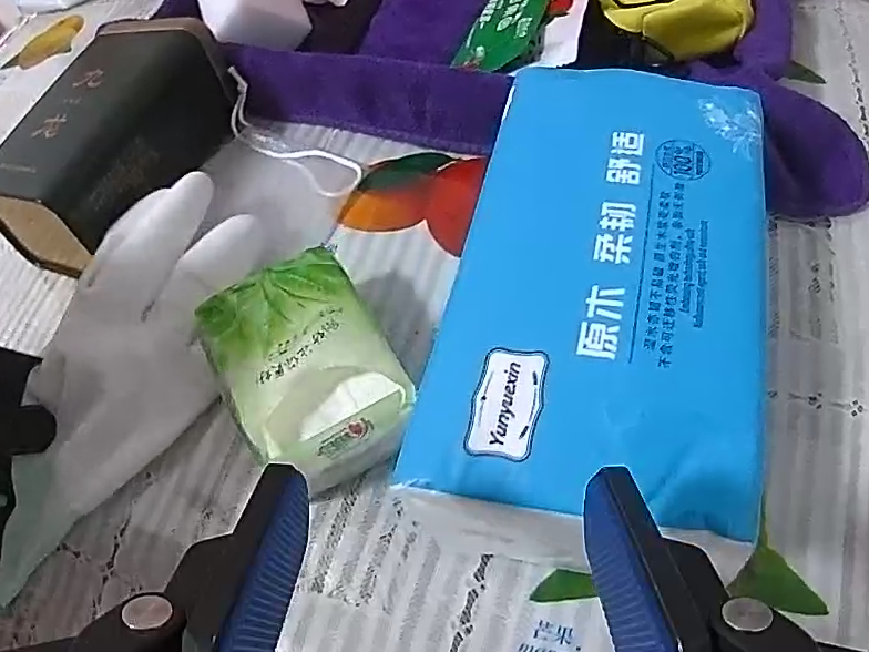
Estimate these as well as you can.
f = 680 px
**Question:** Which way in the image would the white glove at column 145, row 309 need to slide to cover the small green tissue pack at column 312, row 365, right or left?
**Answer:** Right.

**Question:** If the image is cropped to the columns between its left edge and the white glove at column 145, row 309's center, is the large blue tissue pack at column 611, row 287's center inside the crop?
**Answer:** No.

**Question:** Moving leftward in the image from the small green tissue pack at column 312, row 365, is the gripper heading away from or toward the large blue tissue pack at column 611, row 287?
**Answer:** Away from.

